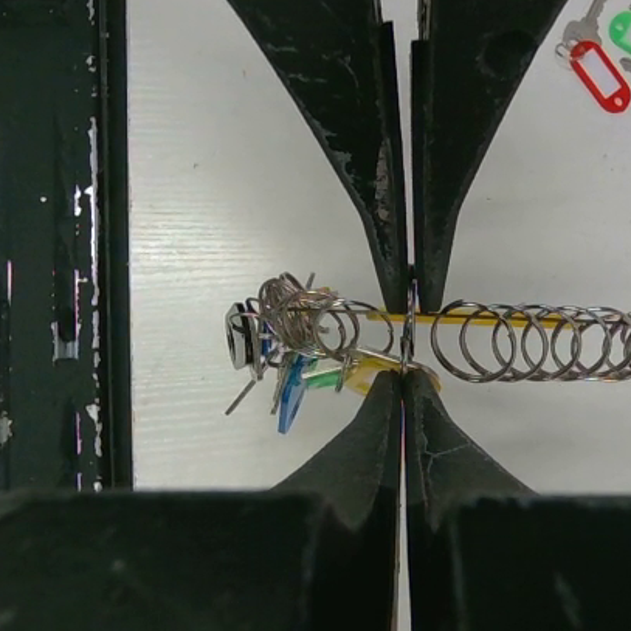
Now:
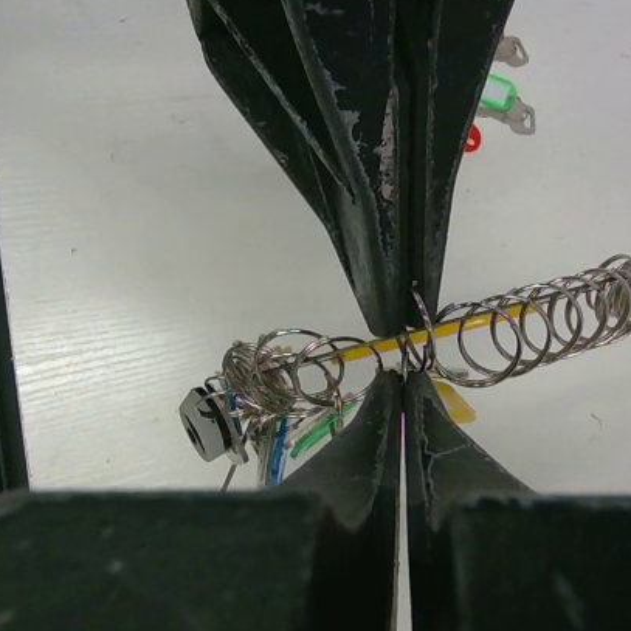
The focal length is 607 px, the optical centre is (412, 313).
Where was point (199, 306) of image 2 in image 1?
[307, 240]
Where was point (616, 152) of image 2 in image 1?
out of view
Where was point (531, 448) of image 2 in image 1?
[617, 442]
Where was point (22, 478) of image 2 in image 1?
[126, 380]
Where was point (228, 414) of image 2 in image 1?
moved
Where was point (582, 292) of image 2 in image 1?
moved
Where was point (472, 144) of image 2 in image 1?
[619, 104]
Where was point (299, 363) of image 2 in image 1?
moved
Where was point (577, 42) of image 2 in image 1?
out of view
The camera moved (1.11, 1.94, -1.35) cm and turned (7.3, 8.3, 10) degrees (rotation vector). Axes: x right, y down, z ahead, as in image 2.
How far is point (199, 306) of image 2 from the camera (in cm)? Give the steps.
Match in image 1: (307, 240)
Lens distortion: small
With the camera's turn undone = (307, 240) rotated by (-7.3, -8.3, -10) degrees = (210, 344)
Parallax in y = 344 - 306 = 38 px
Pixels from centre = 344 - 313 = 31 px
Depth = (focal length * move down - pixels from centre * move ahead) / parallax = (607 * 1.94 - 31 * (-1.35)) / 38 = (1177.58 - (-41.85)) / 38 = 1219.43 / 38 = 32.1 cm
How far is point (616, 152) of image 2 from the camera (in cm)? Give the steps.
Match in image 1: out of view, so can't triangulate
Estimated depth ≈ 44.5 cm
